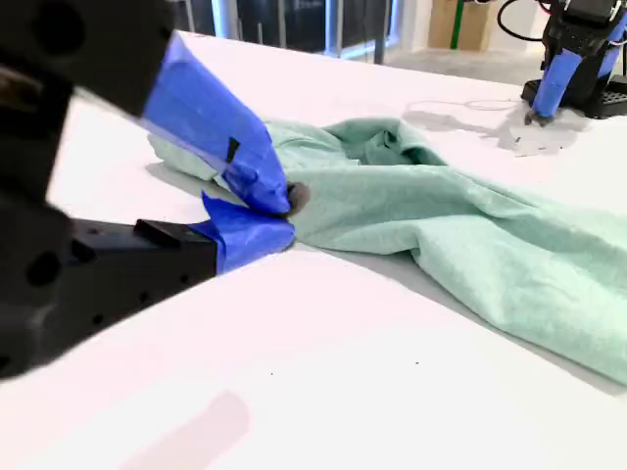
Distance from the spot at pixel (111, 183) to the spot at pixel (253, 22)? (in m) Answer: 2.426 m
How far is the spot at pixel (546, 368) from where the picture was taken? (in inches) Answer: 6.2 in
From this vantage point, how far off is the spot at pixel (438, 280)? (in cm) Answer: 19.1 cm
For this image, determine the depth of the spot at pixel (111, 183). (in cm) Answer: 26.3 cm
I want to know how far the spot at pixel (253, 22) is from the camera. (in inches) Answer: 92.4 in
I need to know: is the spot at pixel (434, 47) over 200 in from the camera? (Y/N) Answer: N
